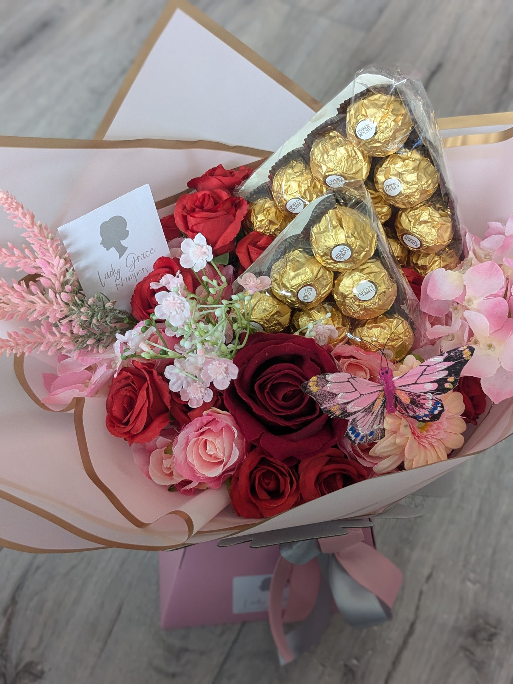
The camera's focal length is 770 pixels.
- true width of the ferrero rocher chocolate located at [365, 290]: 3.1 cm.
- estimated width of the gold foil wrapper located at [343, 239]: 3.1 cm.
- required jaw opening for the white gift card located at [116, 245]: 5.1 cm.
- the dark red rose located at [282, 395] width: 6.3 cm.
